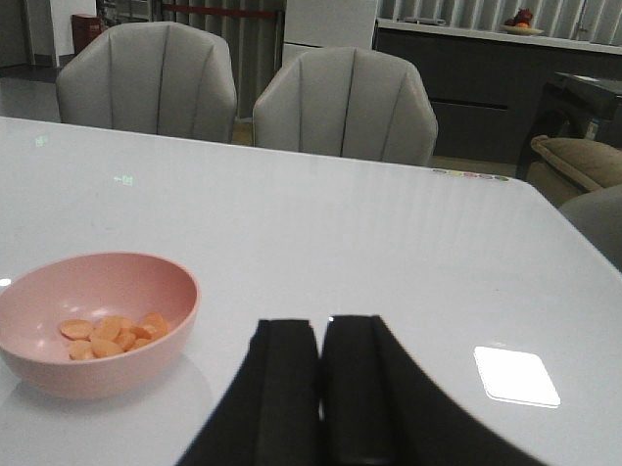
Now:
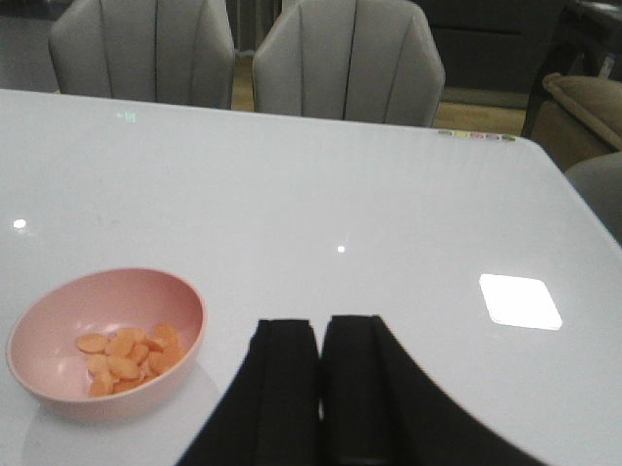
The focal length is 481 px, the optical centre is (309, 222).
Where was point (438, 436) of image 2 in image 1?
on the gripper
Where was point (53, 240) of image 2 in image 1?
[43, 240]
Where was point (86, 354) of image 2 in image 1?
[69, 340]
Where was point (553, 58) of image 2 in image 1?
[540, 125]
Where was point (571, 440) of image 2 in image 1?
[585, 443]
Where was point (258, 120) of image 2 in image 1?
[256, 153]
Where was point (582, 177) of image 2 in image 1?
[576, 211]
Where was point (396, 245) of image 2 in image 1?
[394, 260]
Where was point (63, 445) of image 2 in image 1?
[34, 426]
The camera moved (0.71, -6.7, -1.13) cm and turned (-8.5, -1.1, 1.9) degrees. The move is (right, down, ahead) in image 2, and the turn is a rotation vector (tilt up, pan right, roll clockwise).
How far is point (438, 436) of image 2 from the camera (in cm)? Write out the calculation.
Same point in image 1: it moves with the camera, so can't triangulate
Depth ≈ 7.1 cm
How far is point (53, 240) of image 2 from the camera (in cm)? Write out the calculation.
Same point in image 1: (43, 240)
Lens distortion: small
Without the rotation = (43, 240) rotated by (8.5, 1.1, -1.9) degrees = (53, 177)
Parallax in y = 177 - 240 = -63 px
Pixels from centre = 177 - 222 = -45 px
Depth = (focal length * move down - pixels from centre * move ahead) / parallax = (481 * (-6.7) - (-45) * (-1.13)) / (-63) = (-3222.7 - 50.85) / (-63) = -3273.55 / (-63) = 52.0 cm
